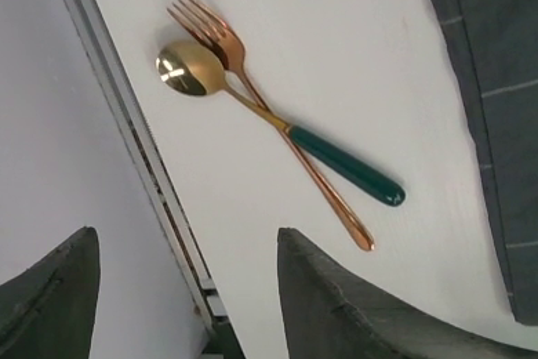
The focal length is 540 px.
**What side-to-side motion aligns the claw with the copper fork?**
right by 0.002 m

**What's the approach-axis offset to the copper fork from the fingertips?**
0.231 m

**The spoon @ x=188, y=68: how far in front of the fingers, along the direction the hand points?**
0.200 m

